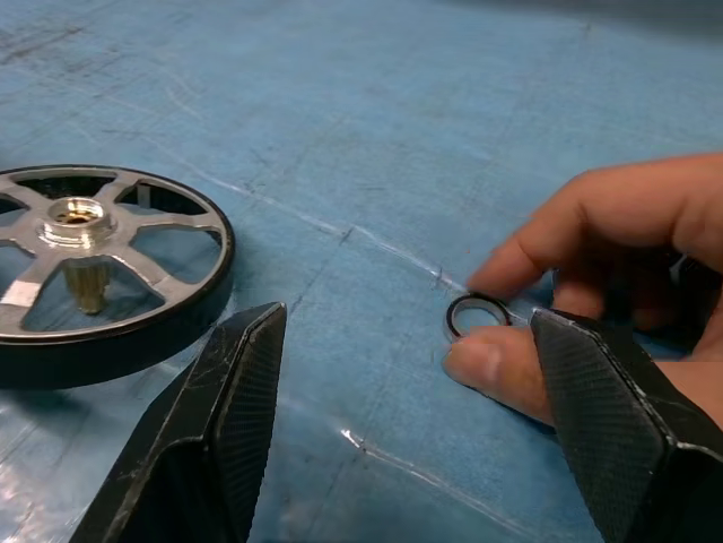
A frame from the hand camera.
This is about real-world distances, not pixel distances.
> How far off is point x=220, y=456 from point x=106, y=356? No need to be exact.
Around 6 centimetres
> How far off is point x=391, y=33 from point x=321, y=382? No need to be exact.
Around 26 centimetres
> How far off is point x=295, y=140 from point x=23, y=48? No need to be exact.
Around 20 centimetres
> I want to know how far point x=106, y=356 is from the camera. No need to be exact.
Around 11 centimetres
